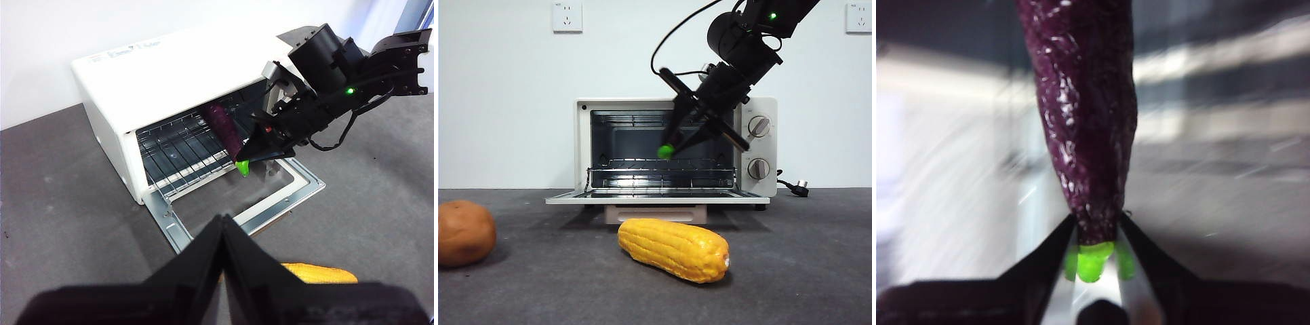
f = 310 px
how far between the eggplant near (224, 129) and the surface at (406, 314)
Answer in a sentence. The Euclidean distance from the eggplant near (224, 129) to the surface at (406, 314) measures 0.542 meters.
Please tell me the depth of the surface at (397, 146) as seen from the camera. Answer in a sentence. In camera coordinates, the surface at (397, 146) has a depth of 0.699 meters.
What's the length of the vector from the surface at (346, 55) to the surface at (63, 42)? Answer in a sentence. A straight line from the surface at (346, 55) to the surface at (63, 42) would be 0.578 meters long.
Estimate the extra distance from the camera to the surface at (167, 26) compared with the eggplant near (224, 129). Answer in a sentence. How much farther the surface at (167, 26) is than the eggplant near (224, 129) from the camera: 0.192 meters.
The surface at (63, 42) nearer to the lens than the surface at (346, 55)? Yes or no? No.
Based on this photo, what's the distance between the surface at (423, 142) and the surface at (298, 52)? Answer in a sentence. Measured in 3D, the distance from the surface at (423, 142) to the surface at (298, 52) is 0.509 meters.
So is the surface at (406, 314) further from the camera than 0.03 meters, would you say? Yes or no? Yes.
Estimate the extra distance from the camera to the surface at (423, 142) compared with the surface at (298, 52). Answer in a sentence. Relative to the surface at (298, 52), the surface at (423, 142) is further back by 0.339 meters.
